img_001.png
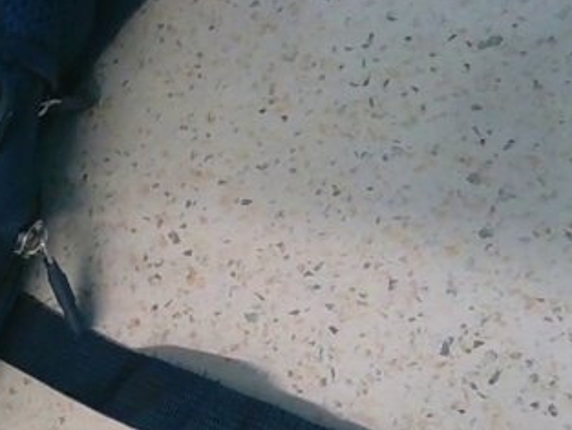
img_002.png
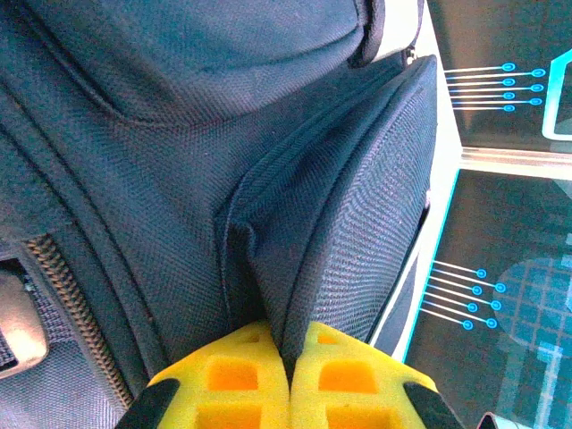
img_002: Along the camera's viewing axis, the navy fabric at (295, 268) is 78 mm out.
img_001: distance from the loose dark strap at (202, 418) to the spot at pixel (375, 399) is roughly 57 mm
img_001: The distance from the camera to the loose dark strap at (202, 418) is 227 mm.
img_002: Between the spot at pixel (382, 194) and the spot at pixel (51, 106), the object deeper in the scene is the spot at pixel (382, 194).
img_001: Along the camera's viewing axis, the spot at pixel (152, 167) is 253 mm out.
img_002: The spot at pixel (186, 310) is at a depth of 86 mm.
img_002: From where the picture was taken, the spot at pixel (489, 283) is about 703 mm away.
